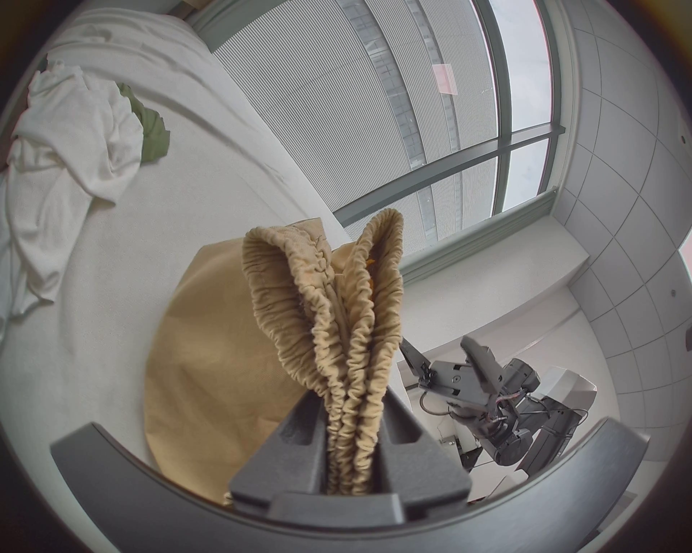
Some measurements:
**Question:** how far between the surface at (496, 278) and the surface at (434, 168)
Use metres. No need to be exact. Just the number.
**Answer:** 1.33

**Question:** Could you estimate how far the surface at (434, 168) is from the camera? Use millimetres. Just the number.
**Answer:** 1190

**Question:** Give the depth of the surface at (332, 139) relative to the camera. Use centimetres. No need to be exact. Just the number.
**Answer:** 97

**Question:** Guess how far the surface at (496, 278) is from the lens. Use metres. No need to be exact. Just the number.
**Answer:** 1.65

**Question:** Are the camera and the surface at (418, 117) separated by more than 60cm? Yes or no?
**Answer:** yes

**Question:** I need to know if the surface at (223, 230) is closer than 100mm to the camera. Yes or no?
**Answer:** no

